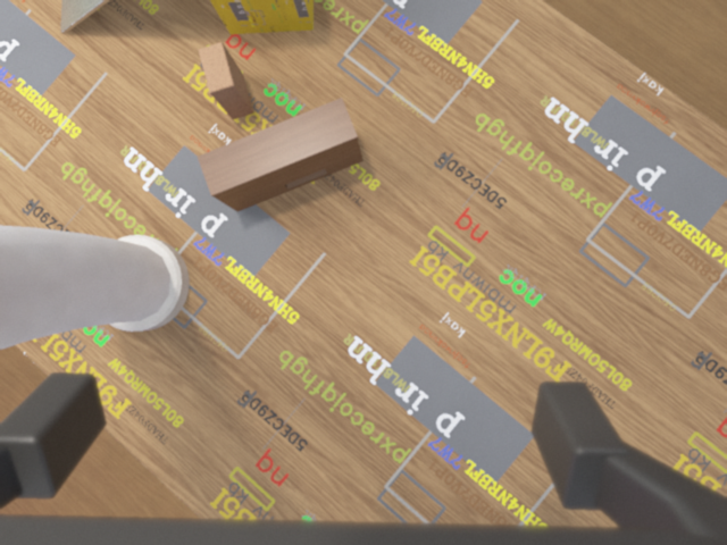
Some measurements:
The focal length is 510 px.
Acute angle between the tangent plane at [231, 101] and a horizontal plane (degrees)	90
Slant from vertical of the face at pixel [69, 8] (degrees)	57
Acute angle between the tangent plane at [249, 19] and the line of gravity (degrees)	0
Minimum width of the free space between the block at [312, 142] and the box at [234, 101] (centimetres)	4.9
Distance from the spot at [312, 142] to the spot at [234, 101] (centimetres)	9.9
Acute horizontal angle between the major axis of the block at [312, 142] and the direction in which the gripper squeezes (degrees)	22
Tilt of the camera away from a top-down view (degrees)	6
